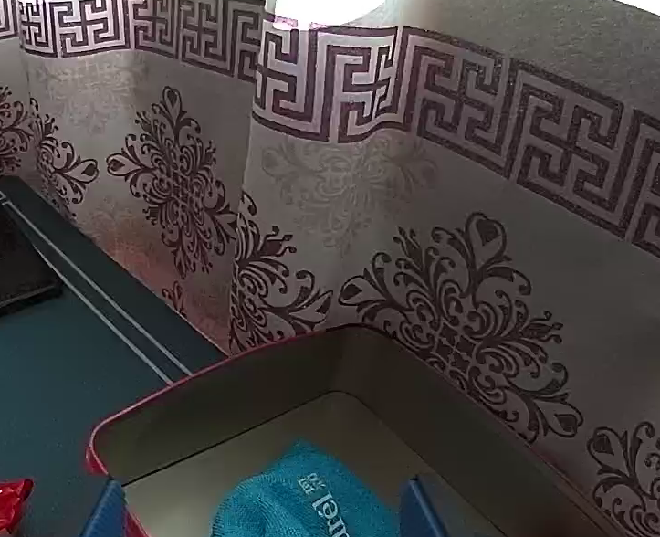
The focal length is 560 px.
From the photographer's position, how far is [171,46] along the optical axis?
33.5 centimetres

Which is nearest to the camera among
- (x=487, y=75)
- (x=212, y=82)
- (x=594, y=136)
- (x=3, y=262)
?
(x=594, y=136)

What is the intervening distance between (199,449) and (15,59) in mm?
386

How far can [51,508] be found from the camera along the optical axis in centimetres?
23.1

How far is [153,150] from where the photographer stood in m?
0.393

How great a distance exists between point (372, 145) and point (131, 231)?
0.859 ft

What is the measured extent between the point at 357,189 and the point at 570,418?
14.8 centimetres

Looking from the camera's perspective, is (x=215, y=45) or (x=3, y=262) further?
(x=3, y=262)

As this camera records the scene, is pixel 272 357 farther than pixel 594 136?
Yes

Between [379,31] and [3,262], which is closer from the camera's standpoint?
[379,31]

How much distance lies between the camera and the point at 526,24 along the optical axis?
0.199 m

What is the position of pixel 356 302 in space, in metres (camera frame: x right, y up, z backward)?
(0.015, -0.019, -0.313)

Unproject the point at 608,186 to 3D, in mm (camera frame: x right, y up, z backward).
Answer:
(109, 34, -199)

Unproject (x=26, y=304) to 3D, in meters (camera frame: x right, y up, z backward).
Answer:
(-0.209, -0.021, -0.345)

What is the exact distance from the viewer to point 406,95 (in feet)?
0.802

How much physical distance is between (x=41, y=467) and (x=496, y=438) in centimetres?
23.9

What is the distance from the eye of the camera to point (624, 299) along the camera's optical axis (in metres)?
0.207

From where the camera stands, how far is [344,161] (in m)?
0.234

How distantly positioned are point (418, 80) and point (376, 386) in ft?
0.582

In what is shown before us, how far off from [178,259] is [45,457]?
0.201 meters

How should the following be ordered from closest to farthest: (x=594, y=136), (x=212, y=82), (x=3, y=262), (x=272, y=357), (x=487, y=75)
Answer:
(x=594, y=136)
(x=487, y=75)
(x=272, y=357)
(x=212, y=82)
(x=3, y=262)

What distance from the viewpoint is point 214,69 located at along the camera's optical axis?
0.316m

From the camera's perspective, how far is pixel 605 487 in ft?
0.768
